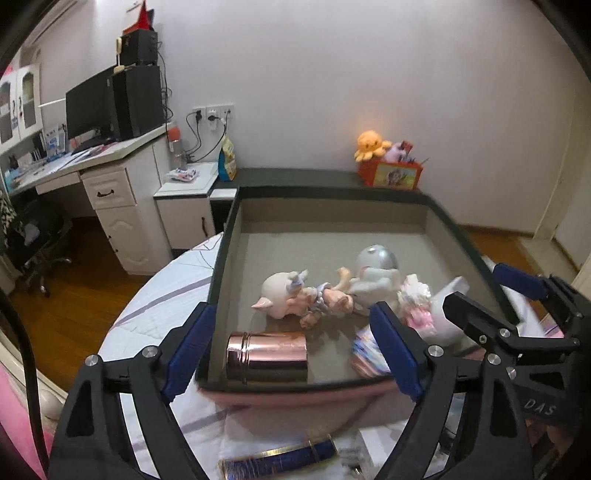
Q1. Identify whichever of the pig doll at (296, 299) and the tin at (267, 356) lies farther from the camera. Tell me briefly.
A1. That would be the pig doll.

Q2. Which has the larger distance to the camera, the box at (222, 259) or the spot at (387, 340)? Tell me briefly.
A2. The box at (222, 259) is the farther one.

Q3. Taking depth into account, what's the distance between the spot at (280, 165) and the pig doll at (296, 299)? Tell me briefly.
A3. I'd say 1175 mm.

Q4. what depth is the spot at (177, 377) at
Tell me briefly.
A4. Close to 63 mm.

Q5. Report the point-to-point distance between the box at (222, 259) and the spot at (342, 121). Tell me briefly.
A5. Just about 1157 mm.

Q6. Can you tell if the spot at (332, 68) is closer to the camera than the spot at (342, 121)?
A6. yep

Q7. How far does the camera sit from the spot at (280, 165)? Tell me briefly.
A7. Its depth is about 1241 mm.

Q8. Which lies at the greater depth: the spot at (214, 133) or the spot at (333, 394)? Tell me briefly.
A8. The spot at (214, 133), I'd say.

